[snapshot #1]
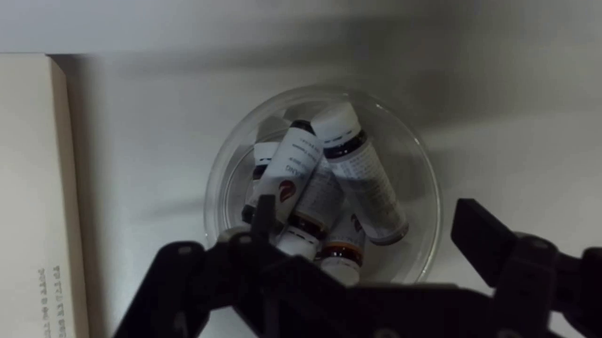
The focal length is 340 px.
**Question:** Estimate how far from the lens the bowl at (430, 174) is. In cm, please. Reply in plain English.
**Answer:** 25.5 cm from the camera.

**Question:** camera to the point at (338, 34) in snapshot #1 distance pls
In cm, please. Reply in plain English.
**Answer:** Close to 24.9 cm.

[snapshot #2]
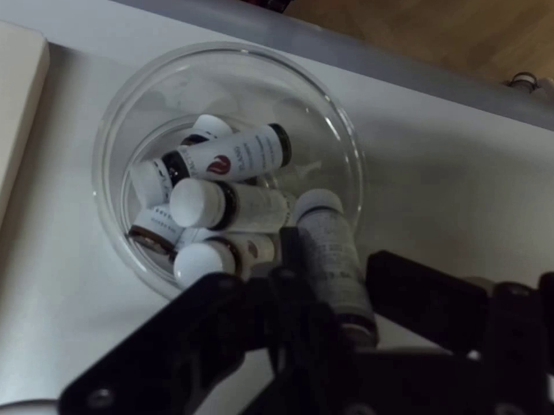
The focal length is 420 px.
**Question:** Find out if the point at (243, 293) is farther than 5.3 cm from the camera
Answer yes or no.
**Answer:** Yes

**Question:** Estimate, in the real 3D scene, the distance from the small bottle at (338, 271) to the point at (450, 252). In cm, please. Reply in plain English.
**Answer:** About 18.0 cm apart.

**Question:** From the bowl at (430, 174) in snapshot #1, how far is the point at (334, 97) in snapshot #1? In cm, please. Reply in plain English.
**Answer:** roughly 9.2 cm

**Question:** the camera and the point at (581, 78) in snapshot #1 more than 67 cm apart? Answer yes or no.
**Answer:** No

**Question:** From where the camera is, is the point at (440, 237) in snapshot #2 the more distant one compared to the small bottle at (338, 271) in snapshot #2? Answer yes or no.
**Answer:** Yes

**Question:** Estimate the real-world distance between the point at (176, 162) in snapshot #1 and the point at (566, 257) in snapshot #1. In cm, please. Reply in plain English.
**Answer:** My estimate is 19.7 cm.

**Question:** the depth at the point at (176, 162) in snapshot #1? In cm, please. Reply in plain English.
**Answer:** The point at (176, 162) in snapshot #1 sits about 21.3 cm away.

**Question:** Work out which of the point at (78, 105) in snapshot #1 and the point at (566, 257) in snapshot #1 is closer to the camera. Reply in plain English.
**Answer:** The point at (566, 257) in snapshot #1 is the nearer one.

